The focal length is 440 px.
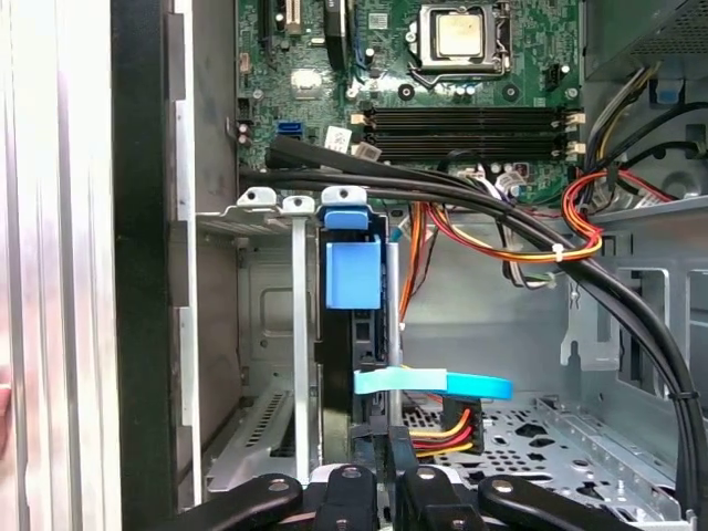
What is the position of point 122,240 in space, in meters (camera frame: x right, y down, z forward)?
(-0.082, -0.011, 0.154)

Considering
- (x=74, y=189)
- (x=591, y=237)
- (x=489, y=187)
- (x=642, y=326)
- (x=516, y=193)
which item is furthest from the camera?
(x=74, y=189)

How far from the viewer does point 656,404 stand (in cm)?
24.1

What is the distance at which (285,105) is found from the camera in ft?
1.014

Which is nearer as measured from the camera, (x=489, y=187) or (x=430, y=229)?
(x=489, y=187)

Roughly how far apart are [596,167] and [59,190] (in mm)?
390

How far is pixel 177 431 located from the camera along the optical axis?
6.31 inches

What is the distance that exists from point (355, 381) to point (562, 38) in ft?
0.974

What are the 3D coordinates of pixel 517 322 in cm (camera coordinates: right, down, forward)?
(12.3, 3.9, 33.1)

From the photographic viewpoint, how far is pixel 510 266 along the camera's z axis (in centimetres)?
26.8

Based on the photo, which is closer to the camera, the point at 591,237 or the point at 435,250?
the point at 591,237

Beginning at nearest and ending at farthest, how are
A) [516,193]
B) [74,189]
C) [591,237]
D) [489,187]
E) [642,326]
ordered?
[642,326]
[591,237]
[489,187]
[516,193]
[74,189]

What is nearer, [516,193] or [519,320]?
[516,193]

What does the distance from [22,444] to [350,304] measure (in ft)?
1.054

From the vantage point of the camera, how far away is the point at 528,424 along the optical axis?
0.965 ft

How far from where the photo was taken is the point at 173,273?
0.159 metres

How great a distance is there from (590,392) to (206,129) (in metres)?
0.309

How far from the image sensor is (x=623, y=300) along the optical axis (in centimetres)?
21.8

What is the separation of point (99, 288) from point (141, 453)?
0.215 m

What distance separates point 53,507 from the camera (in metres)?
0.333

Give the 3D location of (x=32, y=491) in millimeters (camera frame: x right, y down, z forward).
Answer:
(-247, 169, 332)

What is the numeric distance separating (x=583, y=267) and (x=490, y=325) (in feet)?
0.362

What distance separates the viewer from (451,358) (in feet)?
1.081
